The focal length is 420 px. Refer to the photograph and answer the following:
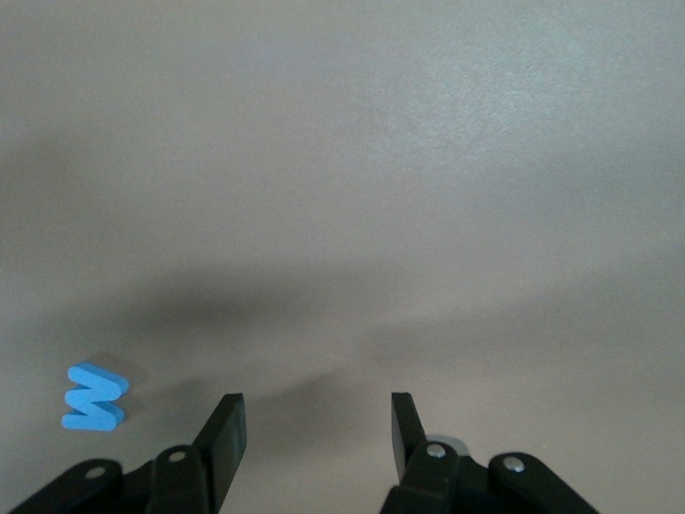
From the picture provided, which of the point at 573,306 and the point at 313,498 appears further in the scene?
the point at 313,498

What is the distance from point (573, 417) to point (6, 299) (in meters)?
0.33

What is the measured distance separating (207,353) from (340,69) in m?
0.17

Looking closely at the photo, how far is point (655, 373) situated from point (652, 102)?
0.478 ft

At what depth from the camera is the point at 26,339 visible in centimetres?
23.9

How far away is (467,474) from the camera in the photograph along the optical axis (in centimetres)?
10.9

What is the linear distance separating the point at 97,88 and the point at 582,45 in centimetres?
25.1

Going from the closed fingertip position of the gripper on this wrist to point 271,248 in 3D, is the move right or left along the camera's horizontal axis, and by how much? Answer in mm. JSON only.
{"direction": "left", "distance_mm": 29}

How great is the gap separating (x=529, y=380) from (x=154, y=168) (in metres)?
0.24

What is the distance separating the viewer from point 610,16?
0.668 feet

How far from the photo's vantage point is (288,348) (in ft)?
0.77

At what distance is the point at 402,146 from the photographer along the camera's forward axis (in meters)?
0.22

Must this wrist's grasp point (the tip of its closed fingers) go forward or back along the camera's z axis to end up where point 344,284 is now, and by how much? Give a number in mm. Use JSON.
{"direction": "forward", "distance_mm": 64}

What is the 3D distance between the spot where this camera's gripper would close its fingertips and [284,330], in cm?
7.5

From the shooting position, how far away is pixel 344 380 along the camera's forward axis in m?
0.23

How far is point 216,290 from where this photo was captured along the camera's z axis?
230 mm

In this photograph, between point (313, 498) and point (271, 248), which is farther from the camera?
point (313, 498)

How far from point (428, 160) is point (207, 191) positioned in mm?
119

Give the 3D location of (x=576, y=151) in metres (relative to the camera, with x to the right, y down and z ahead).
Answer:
(0.120, -0.056, 0.213)

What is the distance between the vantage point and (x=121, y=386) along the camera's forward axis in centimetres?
23.4

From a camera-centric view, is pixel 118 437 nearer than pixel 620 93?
No

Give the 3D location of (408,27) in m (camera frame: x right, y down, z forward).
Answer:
(0.032, -0.117, 0.208)

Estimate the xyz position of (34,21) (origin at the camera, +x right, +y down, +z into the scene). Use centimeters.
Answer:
(-16.1, -12.3, 21.4)

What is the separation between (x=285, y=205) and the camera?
0.22 m

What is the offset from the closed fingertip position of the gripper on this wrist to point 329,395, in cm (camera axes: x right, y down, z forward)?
(0.2, 1.9, 7.3)
